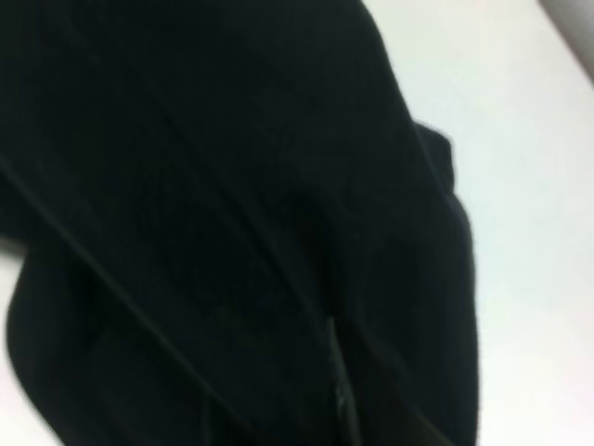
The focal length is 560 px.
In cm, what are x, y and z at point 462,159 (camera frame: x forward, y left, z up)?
(28.1, -8.1, 3.2)

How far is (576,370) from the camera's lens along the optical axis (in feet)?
1.016

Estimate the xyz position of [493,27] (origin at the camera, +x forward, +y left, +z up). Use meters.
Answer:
(0.289, -0.098, 0.099)

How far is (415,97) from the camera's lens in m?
0.272

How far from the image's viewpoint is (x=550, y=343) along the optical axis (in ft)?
0.994

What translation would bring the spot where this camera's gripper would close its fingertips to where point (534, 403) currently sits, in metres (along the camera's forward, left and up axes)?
(-0.026, -0.036, 0.000)

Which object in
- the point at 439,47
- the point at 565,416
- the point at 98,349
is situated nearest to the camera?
the point at 565,416

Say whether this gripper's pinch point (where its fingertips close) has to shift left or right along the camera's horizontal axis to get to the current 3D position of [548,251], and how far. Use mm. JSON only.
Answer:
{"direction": "right", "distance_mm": 130}

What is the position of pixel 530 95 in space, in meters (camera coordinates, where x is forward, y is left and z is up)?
(0.298, -0.121, 0.067)

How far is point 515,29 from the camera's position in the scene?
29.4 cm

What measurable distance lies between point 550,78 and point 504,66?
31mm

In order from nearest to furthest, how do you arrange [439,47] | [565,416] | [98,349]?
[565,416], [98,349], [439,47]

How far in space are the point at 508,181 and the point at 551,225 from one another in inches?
1.44

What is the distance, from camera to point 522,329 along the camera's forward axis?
296 mm

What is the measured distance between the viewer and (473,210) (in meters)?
0.284

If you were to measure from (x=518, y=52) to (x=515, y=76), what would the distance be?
1.3cm

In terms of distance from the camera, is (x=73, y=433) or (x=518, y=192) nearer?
(x=73, y=433)

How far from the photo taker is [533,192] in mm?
298

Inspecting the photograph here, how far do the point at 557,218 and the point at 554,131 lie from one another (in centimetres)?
4.6

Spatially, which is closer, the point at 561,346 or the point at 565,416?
the point at 565,416

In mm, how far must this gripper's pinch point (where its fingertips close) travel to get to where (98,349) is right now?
58

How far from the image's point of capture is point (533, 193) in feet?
0.978

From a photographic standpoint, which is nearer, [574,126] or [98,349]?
[98,349]

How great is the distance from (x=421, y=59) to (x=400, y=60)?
0.038 ft

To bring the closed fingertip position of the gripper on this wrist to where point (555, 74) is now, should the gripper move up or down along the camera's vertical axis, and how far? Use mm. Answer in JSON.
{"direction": "up", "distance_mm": 109}

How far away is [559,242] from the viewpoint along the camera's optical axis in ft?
0.999

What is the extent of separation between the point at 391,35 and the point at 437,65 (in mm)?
28
